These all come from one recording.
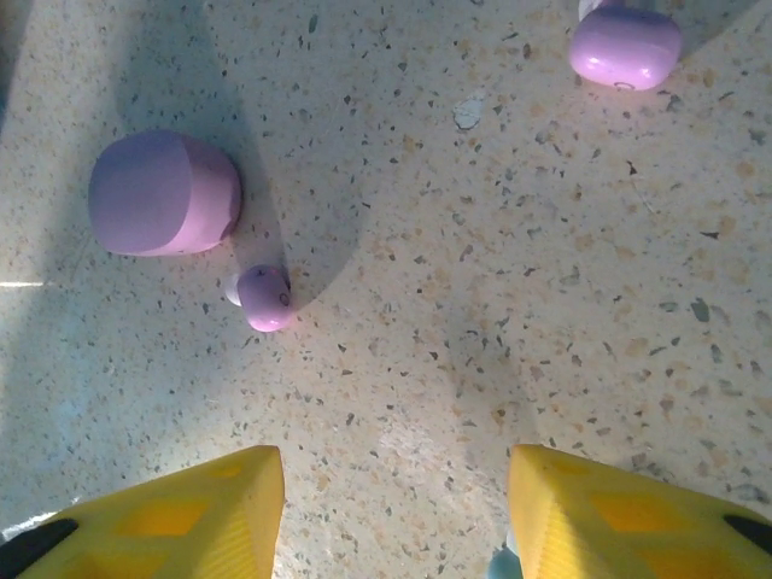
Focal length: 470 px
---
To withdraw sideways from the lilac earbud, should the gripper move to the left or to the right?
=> right
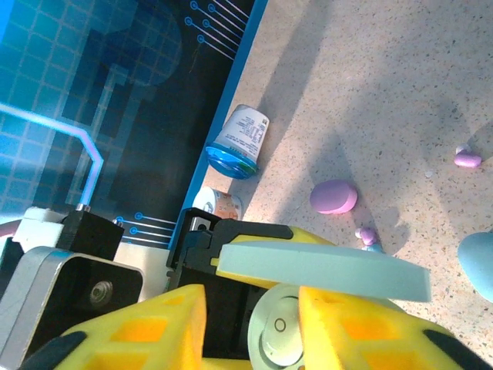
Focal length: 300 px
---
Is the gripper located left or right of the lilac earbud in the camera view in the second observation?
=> left
